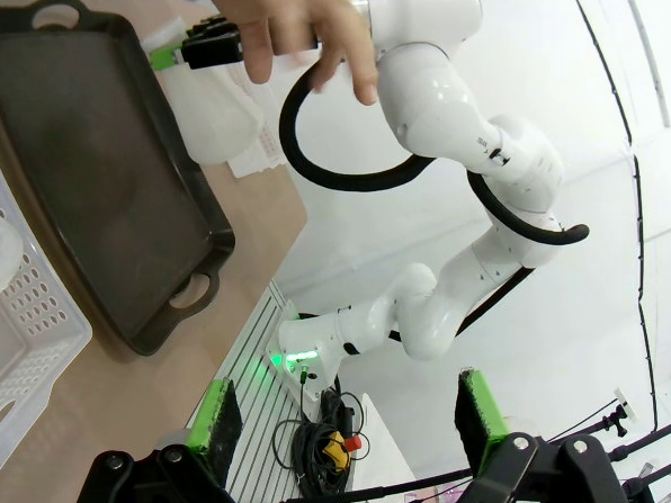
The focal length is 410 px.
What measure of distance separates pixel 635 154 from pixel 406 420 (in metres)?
1.684

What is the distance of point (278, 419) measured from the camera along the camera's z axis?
2.781ft

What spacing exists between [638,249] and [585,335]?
0.492m

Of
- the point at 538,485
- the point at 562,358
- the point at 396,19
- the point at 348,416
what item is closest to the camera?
the point at 538,485

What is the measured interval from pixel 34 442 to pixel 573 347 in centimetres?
207.3

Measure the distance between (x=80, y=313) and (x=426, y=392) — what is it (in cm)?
190.5

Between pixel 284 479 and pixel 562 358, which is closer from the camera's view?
pixel 284 479

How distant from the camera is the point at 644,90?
1231mm

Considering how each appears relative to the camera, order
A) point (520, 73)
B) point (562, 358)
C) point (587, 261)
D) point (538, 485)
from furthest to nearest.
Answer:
point (562, 358) → point (587, 261) → point (520, 73) → point (538, 485)

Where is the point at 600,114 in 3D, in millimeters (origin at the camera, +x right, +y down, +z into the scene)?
(1040, -546, 1310)

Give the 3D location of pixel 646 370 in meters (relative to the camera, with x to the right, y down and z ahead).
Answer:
(1.751, 0.656, 1.754)

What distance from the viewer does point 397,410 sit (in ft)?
6.474

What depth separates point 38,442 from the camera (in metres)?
0.224

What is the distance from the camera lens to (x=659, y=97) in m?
1.225

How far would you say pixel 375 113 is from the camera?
1528 mm

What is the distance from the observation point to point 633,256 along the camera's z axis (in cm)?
151.2

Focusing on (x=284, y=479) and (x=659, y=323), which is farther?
(x=659, y=323)

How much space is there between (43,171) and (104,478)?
348mm

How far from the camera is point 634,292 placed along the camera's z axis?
1.578m

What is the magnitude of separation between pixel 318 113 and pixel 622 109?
1.231m

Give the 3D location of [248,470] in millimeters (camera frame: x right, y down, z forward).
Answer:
(-161, 405, 669)

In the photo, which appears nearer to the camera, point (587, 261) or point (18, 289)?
point (18, 289)

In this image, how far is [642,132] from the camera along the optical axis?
1302 millimetres
